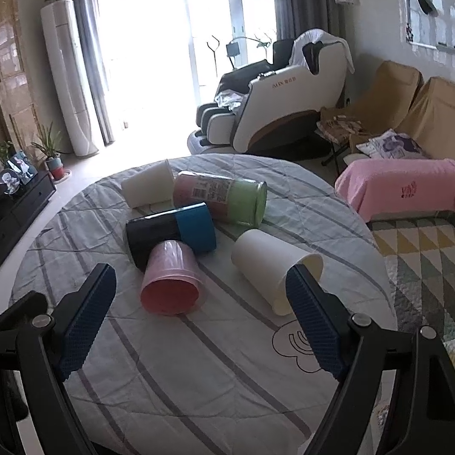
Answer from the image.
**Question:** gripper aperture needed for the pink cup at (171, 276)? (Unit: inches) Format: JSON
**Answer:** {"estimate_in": 2.2}

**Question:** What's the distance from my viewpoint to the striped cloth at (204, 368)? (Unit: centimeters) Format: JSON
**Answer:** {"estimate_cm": 21.0}

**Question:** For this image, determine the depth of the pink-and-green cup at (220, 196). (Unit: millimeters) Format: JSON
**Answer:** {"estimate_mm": 357}

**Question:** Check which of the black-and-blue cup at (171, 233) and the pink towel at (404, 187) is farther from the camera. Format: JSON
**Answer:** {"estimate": "pink towel"}

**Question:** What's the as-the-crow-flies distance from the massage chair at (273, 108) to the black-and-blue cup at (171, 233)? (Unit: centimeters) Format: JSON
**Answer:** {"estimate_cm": 158.3}

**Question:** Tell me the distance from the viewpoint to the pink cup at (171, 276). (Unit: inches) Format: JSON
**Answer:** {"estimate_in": 9.5}

